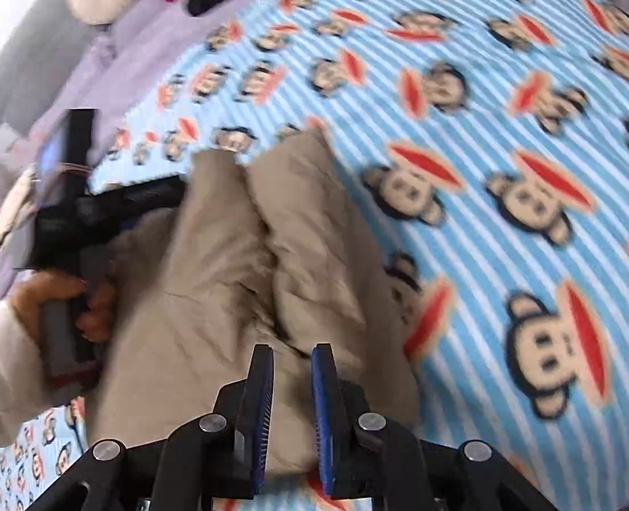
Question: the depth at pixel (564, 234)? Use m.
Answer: Approximately 0.206 meters

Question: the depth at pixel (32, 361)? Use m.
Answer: Approximately 0.194 meters

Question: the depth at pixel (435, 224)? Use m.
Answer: Approximately 0.264 meters

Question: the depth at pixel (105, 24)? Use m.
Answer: Approximately 1.100 meters

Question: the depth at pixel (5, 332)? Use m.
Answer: Approximately 0.184 meters

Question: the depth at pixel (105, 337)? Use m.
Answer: Approximately 0.237 meters

